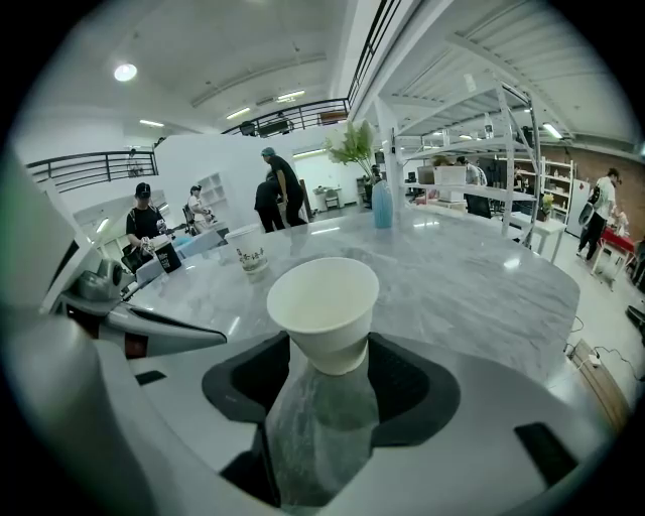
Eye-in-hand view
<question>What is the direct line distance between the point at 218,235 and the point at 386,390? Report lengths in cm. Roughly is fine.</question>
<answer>About 206 cm.</answer>
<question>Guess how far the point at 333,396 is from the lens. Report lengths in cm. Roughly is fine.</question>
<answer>About 9 cm.</answer>
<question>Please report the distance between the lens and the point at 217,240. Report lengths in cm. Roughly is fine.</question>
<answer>About 154 cm.</answer>
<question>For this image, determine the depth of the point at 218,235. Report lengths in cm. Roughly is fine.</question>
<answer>About 160 cm.</answer>
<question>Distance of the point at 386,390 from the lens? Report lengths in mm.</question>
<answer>About 65 mm.</answer>
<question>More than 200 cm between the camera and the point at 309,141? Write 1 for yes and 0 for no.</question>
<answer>1</answer>
